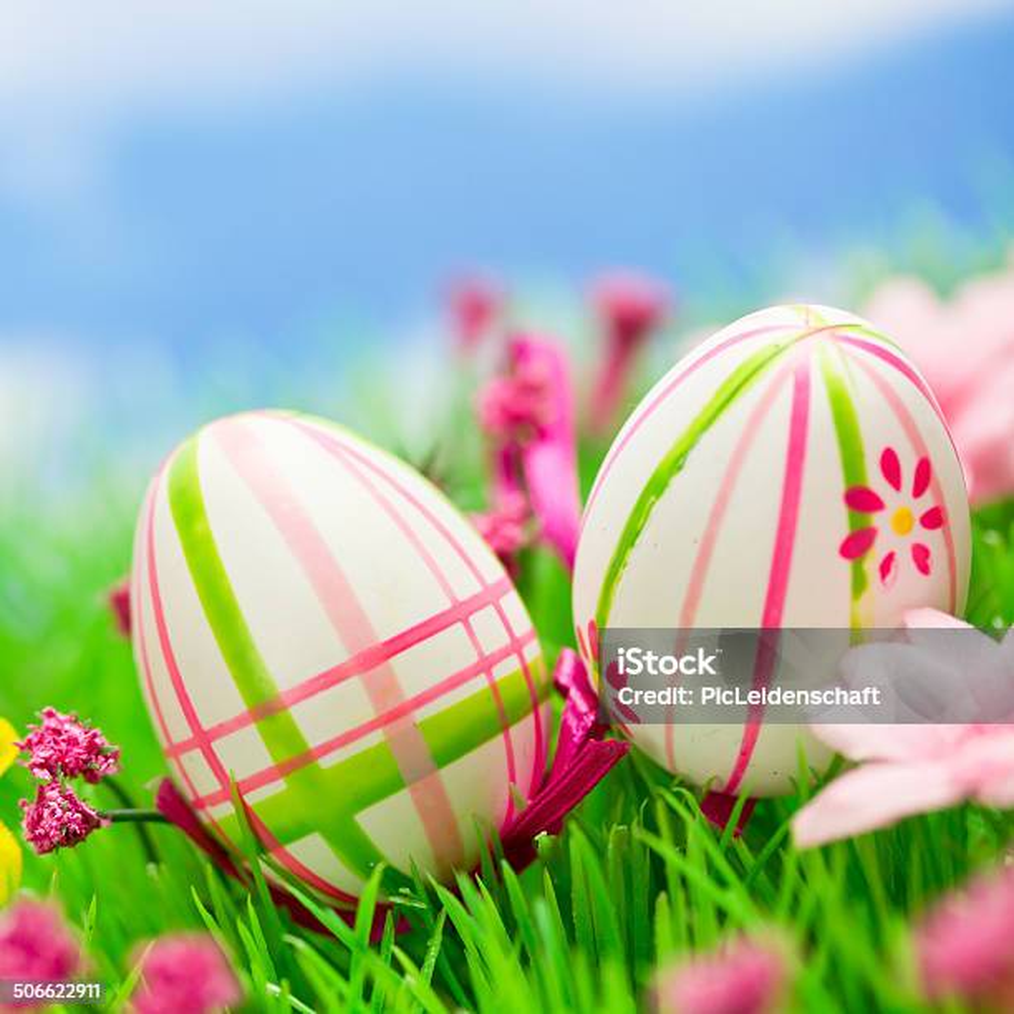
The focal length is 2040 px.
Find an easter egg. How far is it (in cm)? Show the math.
Position in the image: (333, 655)
Edges: (201, 429), (459, 867)
Span in pixels = sqrt((459 - 201)**2 + (867 - 429)**2) = 508 px
Actual span ~ 6.0 cm
Distance from the camera = focal length * actual span / span in pixels = 2040 * 6.0 / 508 = 24.1 cm
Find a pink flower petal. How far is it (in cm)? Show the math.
Position in the image: (873, 801)
Edges: (792, 827), (950, 776)
Span in pixels = sqrt((950 - 792)**2 + (827 - 776)**2) = 166 px
Actual span ~ 1.6 cm
Distance from the camera = focal length * actual span / span in pixels = 2040 * 1.6 / 166 = 19.7 cm
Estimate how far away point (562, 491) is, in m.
0.281
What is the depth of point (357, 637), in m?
0.237
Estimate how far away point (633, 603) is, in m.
0.232
